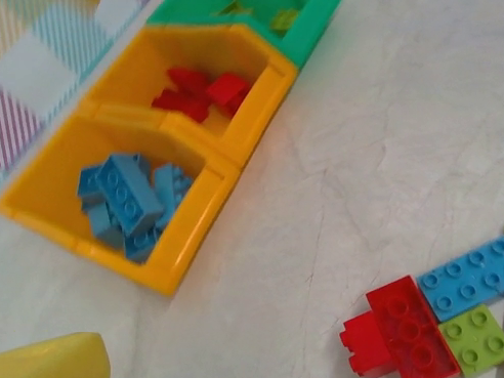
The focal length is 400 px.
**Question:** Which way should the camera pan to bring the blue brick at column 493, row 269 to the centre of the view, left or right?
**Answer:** right

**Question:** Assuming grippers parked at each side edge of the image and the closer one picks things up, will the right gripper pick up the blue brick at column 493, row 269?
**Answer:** yes

